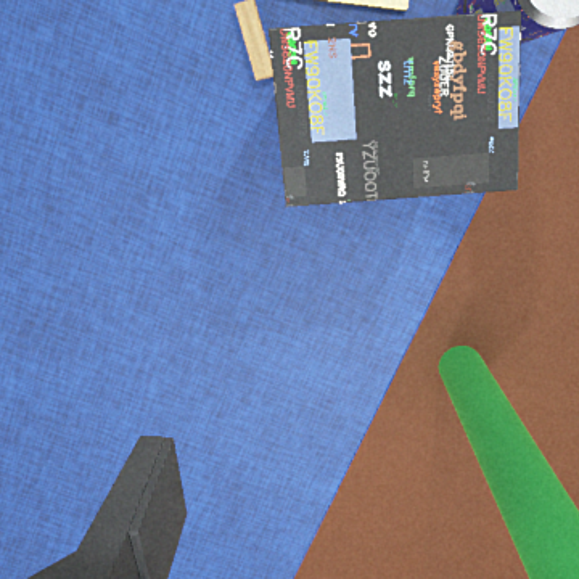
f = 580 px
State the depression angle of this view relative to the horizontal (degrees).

73

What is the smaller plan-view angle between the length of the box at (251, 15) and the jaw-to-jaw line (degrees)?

75

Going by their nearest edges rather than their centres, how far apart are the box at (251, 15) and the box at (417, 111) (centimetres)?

1.3

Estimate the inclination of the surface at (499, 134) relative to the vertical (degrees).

90

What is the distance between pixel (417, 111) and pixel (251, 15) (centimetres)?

20.9

